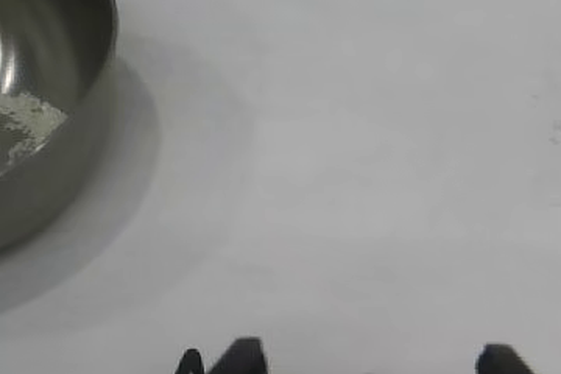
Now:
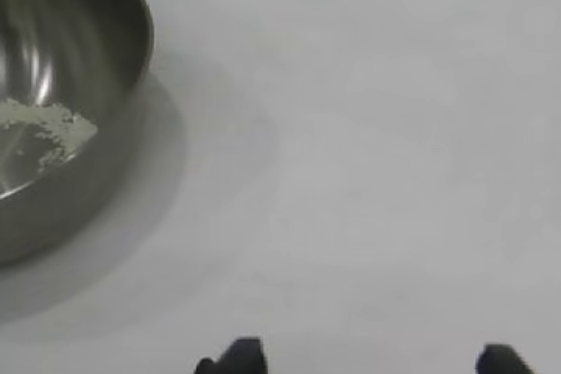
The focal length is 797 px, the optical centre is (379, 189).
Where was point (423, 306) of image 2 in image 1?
[409, 283]
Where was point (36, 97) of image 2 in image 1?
[2, 86]
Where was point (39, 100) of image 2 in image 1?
[5, 89]
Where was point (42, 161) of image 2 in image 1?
[12, 152]
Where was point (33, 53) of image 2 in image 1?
out of view
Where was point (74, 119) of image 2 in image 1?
[42, 108]
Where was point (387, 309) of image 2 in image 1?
[373, 288]
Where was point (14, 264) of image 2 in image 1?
out of view
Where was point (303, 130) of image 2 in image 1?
[279, 109]
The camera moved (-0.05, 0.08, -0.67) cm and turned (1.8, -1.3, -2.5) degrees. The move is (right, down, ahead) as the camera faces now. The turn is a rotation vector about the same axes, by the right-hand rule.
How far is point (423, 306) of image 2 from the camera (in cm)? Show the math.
Match in image 1: (409, 283)
Lens distortion: small
Without the rotation = (409, 283) rotated by (-1.8, 1.3, 2.5) degrees = (423, 310)
Parallax in y = 310 - 306 = 4 px, too small to triangulate
Estimated depth ≈ 36.4 cm
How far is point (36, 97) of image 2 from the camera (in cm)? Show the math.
Match in image 1: (2, 86)
Lens distortion: small
Without the rotation = (2, 86) rotated by (-1.8, 1.3, 2.5) degrees = (30, 97)
Parallax in x = 30 - 36 = -6 px, too small to triangulate
Estimated depth ≈ 43.2 cm
